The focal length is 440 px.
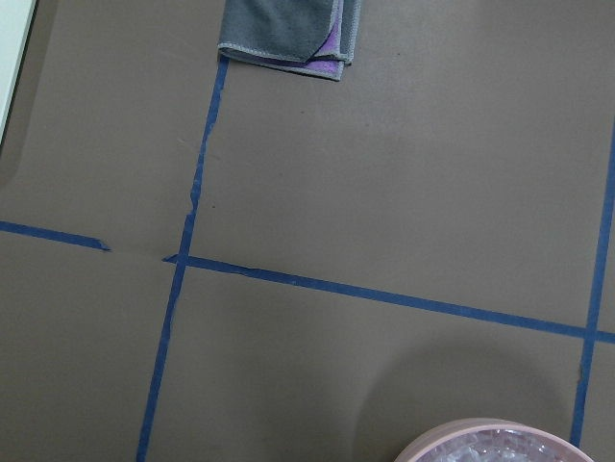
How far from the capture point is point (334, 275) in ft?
1.434

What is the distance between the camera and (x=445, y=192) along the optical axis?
439 mm

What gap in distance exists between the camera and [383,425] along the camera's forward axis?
42.4 cm

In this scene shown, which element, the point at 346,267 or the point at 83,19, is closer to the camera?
the point at 346,267

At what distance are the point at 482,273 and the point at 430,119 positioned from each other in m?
0.160

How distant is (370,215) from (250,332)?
165 mm

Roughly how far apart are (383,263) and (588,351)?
211 millimetres

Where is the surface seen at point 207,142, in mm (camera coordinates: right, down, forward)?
(-103, -88, 452)

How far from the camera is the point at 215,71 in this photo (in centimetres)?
45.7

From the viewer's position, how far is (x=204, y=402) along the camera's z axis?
432mm

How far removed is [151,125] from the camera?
455 millimetres

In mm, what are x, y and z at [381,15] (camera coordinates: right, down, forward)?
(74, -219, 455)

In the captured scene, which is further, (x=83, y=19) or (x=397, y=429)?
(x=83, y=19)

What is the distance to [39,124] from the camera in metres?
0.458

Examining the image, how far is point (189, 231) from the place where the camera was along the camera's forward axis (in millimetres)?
445

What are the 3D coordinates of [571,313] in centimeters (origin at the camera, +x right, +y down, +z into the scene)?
(25.2, 8.0, 42.6)

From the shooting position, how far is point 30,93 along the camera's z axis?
0.461 m

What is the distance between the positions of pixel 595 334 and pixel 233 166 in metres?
0.388

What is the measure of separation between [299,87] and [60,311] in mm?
329

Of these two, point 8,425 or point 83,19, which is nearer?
point 8,425

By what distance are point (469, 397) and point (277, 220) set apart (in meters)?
0.250
